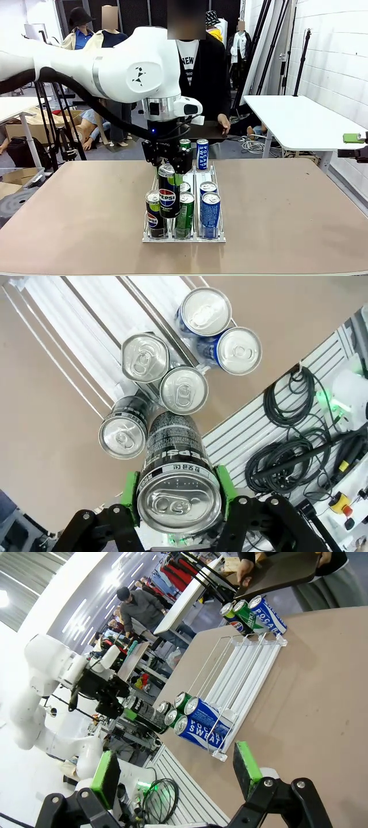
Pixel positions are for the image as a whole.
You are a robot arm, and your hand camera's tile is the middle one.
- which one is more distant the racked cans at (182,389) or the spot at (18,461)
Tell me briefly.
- The spot at (18,461), I'd say.
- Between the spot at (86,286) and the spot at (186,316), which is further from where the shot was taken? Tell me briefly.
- the spot at (86,286)
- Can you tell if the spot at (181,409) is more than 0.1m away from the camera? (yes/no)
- Yes
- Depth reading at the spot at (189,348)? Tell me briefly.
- About 0.329m from the camera.
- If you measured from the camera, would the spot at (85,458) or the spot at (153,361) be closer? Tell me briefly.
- The spot at (153,361).
